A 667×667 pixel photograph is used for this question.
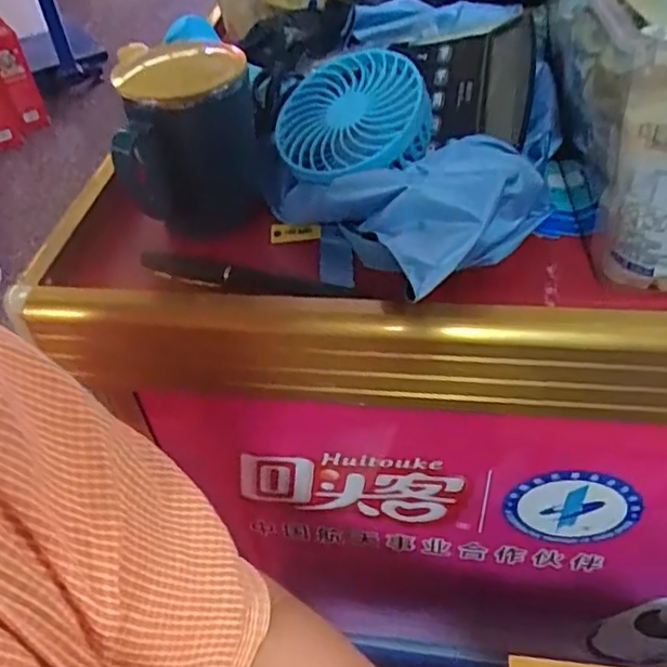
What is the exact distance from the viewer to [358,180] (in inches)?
15.18

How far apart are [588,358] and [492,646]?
0.41 meters

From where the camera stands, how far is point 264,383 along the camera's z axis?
37.8 cm

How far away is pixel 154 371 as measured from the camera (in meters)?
0.39

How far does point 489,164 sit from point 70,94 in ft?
5.97

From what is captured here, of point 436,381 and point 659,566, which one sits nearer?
point 436,381

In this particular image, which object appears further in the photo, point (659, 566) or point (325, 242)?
point (659, 566)

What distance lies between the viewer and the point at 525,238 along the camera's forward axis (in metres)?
0.41

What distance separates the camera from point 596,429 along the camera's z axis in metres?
0.38

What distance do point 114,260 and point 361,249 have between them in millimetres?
162

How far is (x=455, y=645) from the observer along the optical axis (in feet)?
2.10

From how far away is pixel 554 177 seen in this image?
0.46 m

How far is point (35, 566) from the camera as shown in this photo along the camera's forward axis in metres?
0.23

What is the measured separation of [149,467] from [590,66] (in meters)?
0.33

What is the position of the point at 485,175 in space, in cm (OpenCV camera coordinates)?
(8.1, -8.4, 35.2)

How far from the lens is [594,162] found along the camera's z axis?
413 mm

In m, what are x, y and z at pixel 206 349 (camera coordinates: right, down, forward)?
(-0.072, 0.009, 0.370)

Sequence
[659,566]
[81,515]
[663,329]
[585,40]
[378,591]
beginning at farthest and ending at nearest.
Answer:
[378,591] → [659,566] → [585,40] → [663,329] → [81,515]

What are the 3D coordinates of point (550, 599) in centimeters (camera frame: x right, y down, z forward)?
(18.2, 22.3, 55.0)

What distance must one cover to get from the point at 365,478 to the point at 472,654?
1.016 feet

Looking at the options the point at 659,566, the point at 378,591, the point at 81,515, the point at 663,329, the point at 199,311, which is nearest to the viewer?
the point at 81,515

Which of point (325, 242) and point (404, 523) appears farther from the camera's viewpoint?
point (404, 523)

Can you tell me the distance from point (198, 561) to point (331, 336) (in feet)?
0.42
